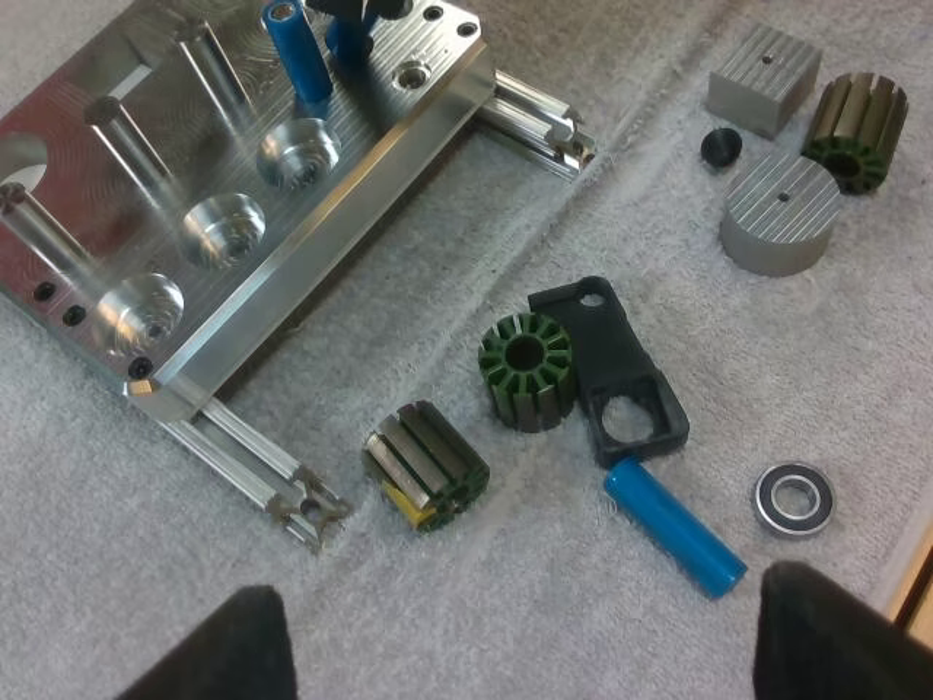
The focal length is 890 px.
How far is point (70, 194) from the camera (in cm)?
42.5
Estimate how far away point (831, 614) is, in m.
0.085
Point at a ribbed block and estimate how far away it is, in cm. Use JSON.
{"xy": [766, 79], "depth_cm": 43.3}
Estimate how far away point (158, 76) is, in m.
0.453
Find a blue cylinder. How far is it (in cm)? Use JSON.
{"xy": [707, 560], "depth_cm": 35.1}
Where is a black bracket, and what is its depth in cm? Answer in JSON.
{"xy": [614, 363], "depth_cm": 39.4}
